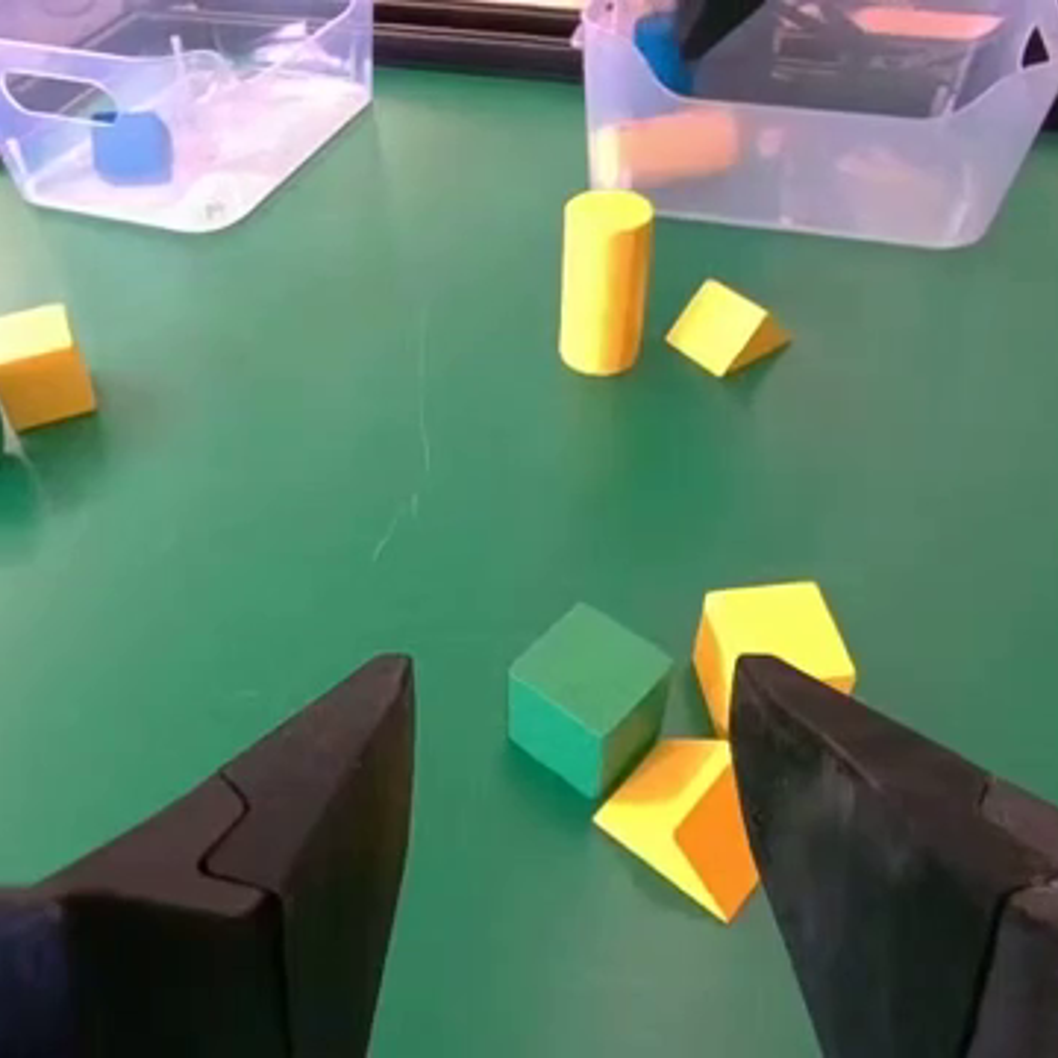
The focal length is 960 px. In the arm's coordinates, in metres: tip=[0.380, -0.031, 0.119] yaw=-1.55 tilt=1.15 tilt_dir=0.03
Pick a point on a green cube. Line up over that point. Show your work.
Green cube: pixel (586, 697)
Going straight down, the gripper lands: below the picture
Gap right in the picture ≈ 0.008 m
Gap up in the picture ≈ 0.071 m
Picture right, in the arm's axes = (cos(yaw), sin(yaw)) = (cos(-1.55), sin(-1.55)) = (0.021, -1.000)
Picture up, in the arm's axes = (-sin(yaw), cos(yaw)) = (1.000, 0.021)
Move = gap right × picture right + gap up × picture up = 0.008 × (0.021, -1.000) + 0.071 × (1.000, 0.021) = (0.071, -0.007) m
Target = tip + move = (0.380, -0.031) + (0.071, -0.007) = (0.451, -0.038) m
Distance to move = √(0.071² + (-0.007)²) = 0.071 m
Lined up already (within 0.02 m)? 0.071 ≥ 0.02, so no
